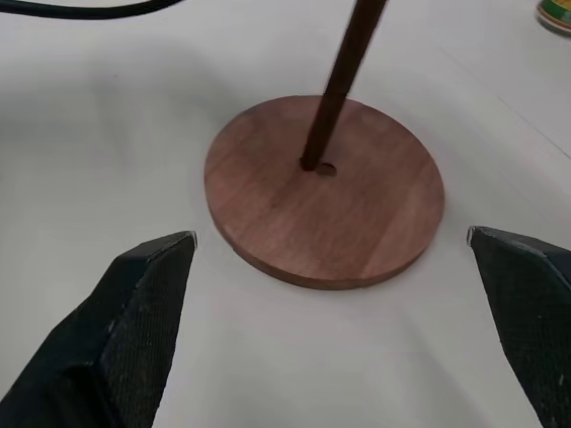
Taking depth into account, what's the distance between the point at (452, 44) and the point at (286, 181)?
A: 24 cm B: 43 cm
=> A
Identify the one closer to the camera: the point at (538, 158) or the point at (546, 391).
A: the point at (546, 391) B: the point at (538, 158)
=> A
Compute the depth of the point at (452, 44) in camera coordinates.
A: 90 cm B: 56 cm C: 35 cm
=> C
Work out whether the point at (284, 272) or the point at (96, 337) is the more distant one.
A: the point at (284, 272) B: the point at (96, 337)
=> A
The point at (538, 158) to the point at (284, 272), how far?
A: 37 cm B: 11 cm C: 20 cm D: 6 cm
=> C
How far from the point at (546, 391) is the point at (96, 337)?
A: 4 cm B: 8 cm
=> B
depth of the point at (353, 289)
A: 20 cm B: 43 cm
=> A
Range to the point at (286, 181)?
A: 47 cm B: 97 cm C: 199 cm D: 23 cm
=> D
